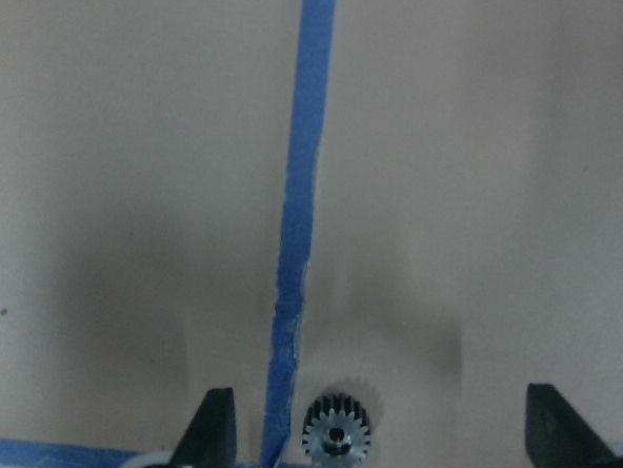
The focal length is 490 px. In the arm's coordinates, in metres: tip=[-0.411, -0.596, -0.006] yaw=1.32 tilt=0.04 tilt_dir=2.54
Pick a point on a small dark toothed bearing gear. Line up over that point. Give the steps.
Small dark toothed bearing gear: at (338, 431)
Where the gripper would land: (376, 393)
Gap right in the image ≈ -0.013 m
Gap up in the image ≈ -0.011 m
Image right, in the arm's axes = (cos(yaw), sin(yaw)) = (cos(1.32), sin(1.32)) = (0.248, 0.969)
Image up, in the arm's axes = (-sin(yaw), cos(yaw)) = (-0.969, 0.248)
Move = gap right * image right + gap up * image up = -0.013 * (0.248, 0.969) + (-0.011) * (-0.969, 0.248) = (0.007, -0.015) m
Target = tip + move = (-0.411, -0.596) + (0.007, -0.015) = (-0.404, -0.611) m
Distance to move = sqrt(0.007^2 + (-0.015)^2) = 0.017 m
Lined up before moving (within 0.02 m)? 0.017 < 0.02, so yes
